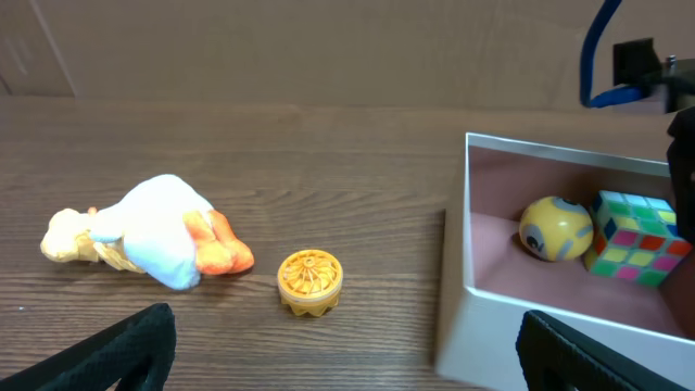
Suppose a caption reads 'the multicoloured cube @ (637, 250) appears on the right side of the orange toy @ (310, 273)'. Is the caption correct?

yes

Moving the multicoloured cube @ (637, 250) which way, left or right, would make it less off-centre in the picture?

left

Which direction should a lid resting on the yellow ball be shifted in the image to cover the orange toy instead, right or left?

left

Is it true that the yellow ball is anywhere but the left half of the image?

yes

